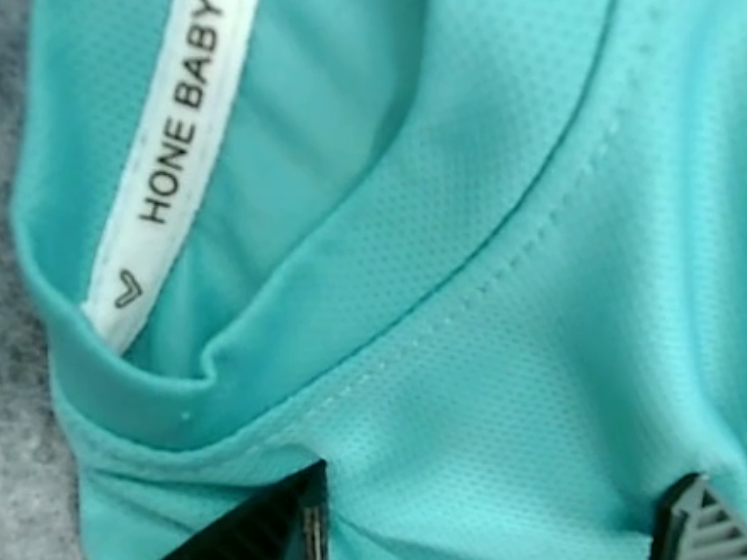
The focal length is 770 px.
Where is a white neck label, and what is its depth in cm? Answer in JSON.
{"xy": [205, 43], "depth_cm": 9.7}
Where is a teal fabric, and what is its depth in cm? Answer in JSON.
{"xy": [560, 276], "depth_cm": 10.6}
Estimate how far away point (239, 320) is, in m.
0.109
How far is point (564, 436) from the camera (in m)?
0.116
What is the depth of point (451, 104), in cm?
9.7
